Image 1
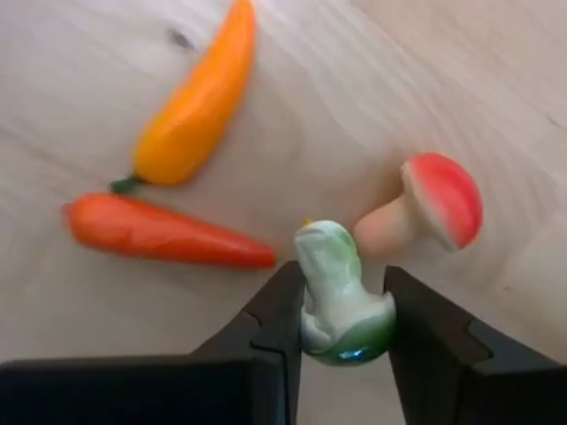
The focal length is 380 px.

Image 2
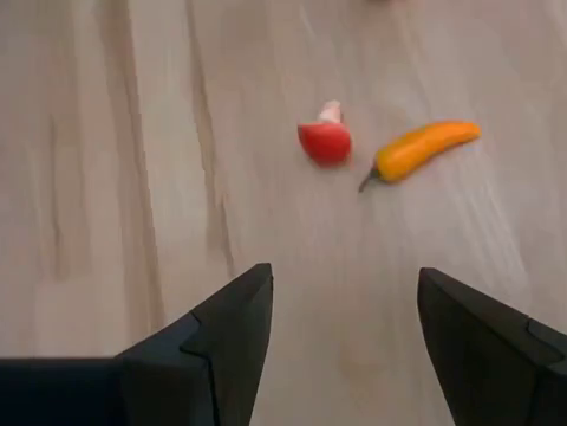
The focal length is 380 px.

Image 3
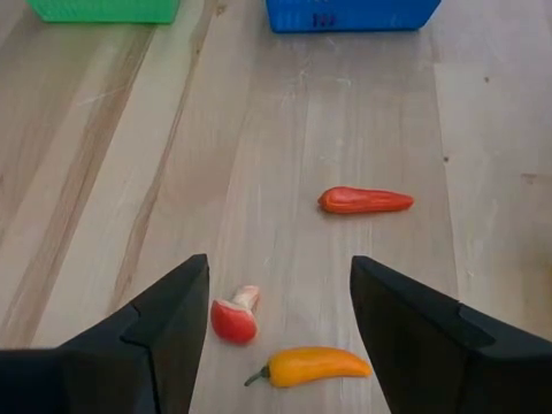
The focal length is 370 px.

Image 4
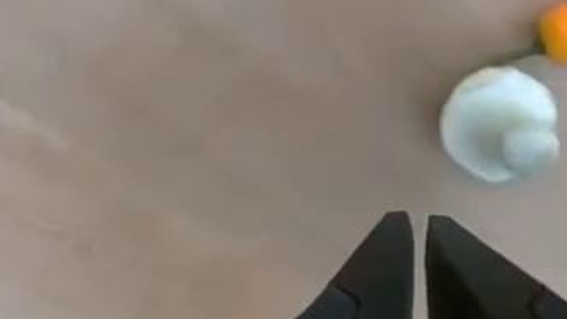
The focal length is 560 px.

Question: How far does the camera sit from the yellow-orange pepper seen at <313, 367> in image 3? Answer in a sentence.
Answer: In camera coordinates, the yellow-orange pepper seen at <313, 367> in image 3 has a depth of 183 millimetres.

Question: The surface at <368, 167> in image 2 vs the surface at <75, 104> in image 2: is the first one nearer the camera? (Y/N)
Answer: Y

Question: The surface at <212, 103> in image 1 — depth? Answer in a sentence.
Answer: Judging by eye, the surface at <212, 103> in image 1 is 91 millimetres from the camera.

